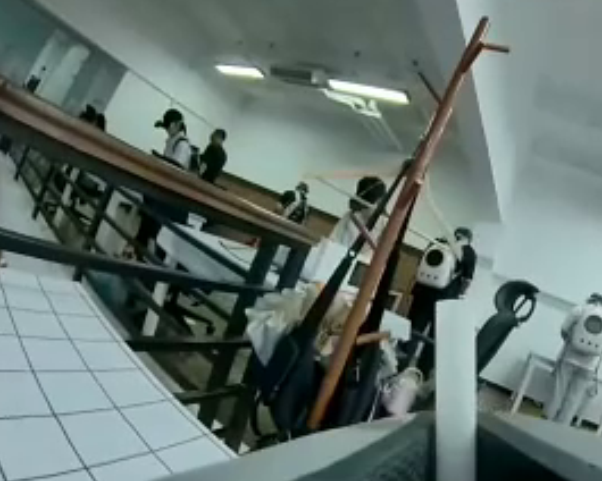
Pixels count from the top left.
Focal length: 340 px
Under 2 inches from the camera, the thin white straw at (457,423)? No
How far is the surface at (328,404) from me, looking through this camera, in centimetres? Approx. 72.4 centimetres
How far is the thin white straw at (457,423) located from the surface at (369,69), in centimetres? Approx. 495.6 centimetres
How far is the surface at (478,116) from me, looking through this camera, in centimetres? Approx. 193.3 centimetres
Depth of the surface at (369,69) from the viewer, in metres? Approx. 4.368 metres
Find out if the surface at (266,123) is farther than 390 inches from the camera No
